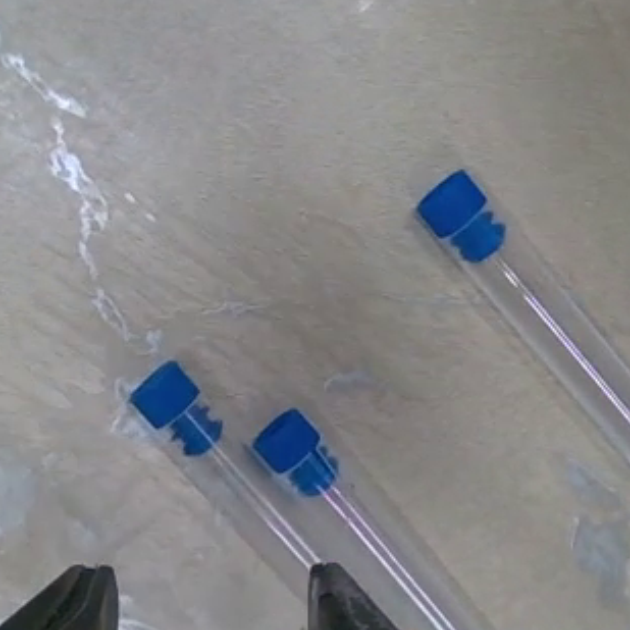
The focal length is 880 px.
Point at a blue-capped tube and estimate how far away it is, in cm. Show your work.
Pixel: (498, 255)
Edge pixels: (530, 350), (581, 306)
Apparent span = √((581 - 530)² + (350 - 306)²) = 67 px
Real span ≈ 1.5 cm
Distance from the camera = focal length × real span / apparent span = 880 × 1.5 / 67 = 19.7 cm
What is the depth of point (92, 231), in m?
0.18
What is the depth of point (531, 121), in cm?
18.8
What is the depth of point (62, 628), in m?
0.11
